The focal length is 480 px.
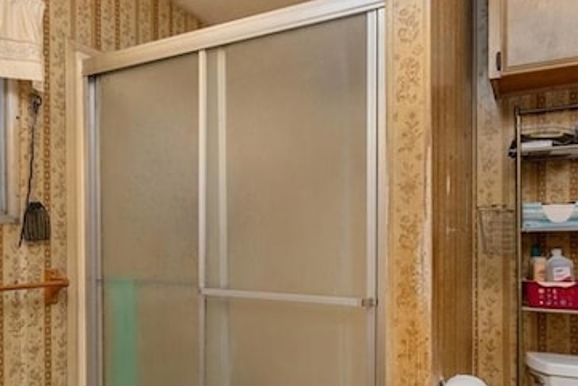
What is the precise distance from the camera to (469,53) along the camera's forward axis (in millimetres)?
2089

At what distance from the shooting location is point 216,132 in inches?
67.0

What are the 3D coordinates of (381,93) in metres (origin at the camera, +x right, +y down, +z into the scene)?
(0.26, -0.27, 1.42)

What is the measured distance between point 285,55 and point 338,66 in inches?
7.6

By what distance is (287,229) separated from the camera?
61.0 inches

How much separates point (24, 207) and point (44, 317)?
0.43 meters

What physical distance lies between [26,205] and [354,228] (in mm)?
1193

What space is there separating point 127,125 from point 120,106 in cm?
9

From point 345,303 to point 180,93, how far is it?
96cm

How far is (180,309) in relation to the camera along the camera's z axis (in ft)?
5.66

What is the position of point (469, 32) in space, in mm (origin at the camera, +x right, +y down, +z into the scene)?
(734, -644, 2125)

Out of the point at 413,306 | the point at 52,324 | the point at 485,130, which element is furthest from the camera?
the point at 485,130

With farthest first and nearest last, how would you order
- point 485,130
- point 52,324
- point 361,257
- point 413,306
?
point 485,130
point 52,324
point 361,257
point 413,306

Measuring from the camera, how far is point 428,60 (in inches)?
48.1

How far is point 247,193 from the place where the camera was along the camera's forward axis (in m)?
1.63

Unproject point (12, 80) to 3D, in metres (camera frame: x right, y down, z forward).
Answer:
(-0.99, -0.40, 1.73)

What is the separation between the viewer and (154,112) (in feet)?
6.08

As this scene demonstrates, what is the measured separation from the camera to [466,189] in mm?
1910

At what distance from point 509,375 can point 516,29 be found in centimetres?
134

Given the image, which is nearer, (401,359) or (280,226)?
(401,359)

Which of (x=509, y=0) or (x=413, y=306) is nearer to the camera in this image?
(x=413, y=306)

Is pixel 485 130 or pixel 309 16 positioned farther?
pixel 485 130

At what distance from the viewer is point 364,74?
4.80 feet
